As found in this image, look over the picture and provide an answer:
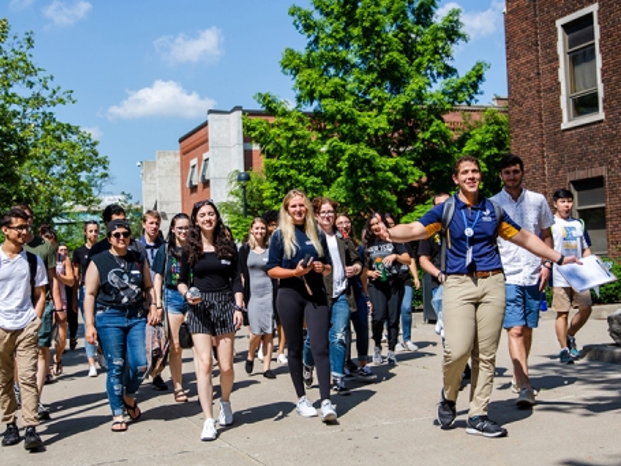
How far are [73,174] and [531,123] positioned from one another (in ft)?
81.0

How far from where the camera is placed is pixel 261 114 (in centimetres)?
4960

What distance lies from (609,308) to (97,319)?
10706mm

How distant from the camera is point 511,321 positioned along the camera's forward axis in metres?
7.29

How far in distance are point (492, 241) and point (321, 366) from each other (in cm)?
186

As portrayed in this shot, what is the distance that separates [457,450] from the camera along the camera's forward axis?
5.91m

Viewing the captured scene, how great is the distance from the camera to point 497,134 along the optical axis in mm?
30065

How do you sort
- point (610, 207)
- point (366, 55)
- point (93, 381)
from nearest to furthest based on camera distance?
point (93, 381)
point (610, 207)
point (366, 55)

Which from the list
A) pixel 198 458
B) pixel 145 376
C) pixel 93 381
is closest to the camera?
pixel 198 458

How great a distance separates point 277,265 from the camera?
24.6 feet

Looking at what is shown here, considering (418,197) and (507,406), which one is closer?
(507,406)

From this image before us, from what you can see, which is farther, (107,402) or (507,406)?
(107,402)

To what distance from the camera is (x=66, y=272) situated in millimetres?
11159

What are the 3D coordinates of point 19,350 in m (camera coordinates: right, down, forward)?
(-2.38, 0.96, 7.08)

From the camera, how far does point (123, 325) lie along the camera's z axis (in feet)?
24.4

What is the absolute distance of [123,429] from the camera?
7.42m

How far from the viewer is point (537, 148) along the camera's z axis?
21.3 m

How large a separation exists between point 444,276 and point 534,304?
51.9 inches

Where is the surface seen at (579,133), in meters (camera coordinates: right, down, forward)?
(6.27, -2.32, 19.90)

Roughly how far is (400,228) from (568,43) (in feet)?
52.1

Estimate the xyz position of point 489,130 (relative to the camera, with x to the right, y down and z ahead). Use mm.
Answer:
(6255, -3581, 29917)

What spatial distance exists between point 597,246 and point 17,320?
51.1ft

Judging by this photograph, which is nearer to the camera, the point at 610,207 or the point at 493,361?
the point at 493,361
